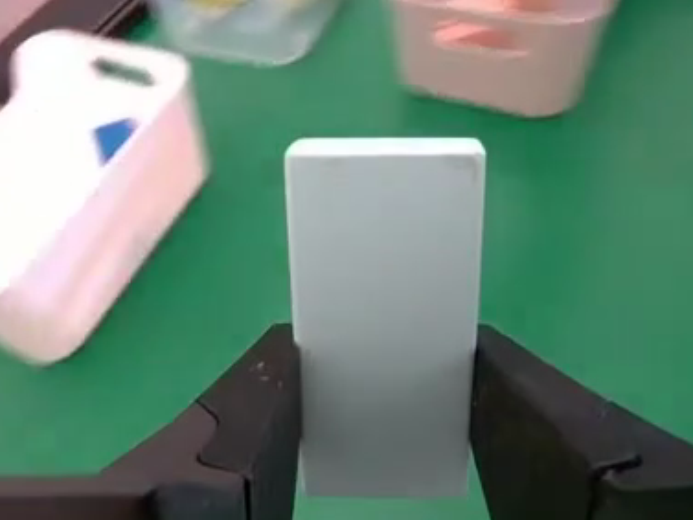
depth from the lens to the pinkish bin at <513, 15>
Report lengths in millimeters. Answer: 353
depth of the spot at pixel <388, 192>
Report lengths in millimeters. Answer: 86
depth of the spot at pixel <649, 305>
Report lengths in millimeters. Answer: 327
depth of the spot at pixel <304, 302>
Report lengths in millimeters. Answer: 91
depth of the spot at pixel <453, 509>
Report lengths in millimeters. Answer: 278
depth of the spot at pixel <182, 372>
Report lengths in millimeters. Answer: 332
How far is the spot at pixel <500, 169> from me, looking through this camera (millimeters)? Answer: 394
